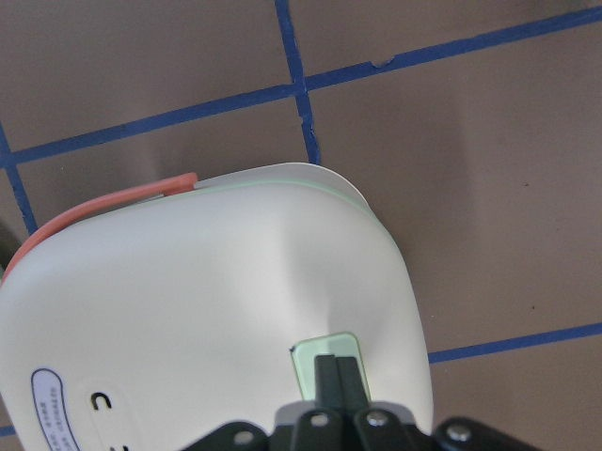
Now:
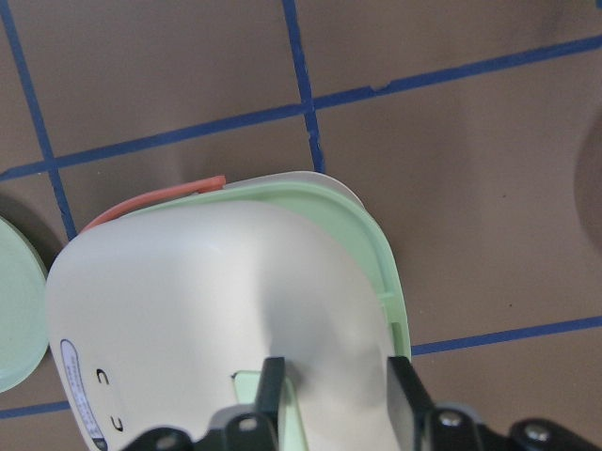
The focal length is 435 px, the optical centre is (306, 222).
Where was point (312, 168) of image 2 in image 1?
[306, 159]
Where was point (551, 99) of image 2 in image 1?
[580, 72]
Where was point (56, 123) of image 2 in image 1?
[11, 113]
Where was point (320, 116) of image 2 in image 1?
[313, 97]
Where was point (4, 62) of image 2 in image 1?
out of view
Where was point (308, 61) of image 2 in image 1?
[299, 34]
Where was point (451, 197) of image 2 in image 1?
[466, 188]
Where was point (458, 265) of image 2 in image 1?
[473, 265]
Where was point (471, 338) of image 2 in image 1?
[488, 345]
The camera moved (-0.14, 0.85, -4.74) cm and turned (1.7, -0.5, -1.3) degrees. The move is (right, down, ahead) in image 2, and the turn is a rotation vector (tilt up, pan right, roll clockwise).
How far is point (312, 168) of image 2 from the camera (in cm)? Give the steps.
In image 1: (306, 159)
Lens distortion: small
Without the rotation = (306, 159) rotated by (-1.7, 0.5, 1.3) degrees = (311, 172)
Parallax in y = 172 - 168 = 4 px, too small to triangulate
Depth by eye ≈ 38.4 cm
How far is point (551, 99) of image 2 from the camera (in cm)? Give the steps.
In image 1: (580, 72)
Lens distortion: small
Without the rotation = (580, 72) rotated by (-1.7, 0.5, 1.3) degrees = (586, 92)
Parallax in x = 586 - 551 = 35 px
Pixels from centre = 586 - 306 = 280 px
Depth = (focal length × move right - pixels from centre × move ahead) / parallax = (435 × (-0.14) - 280 × (-4.74)) / 35 = (-60.9 - (-1327.2)) / 35 = 1266.3 / 35 = 36.2 cm
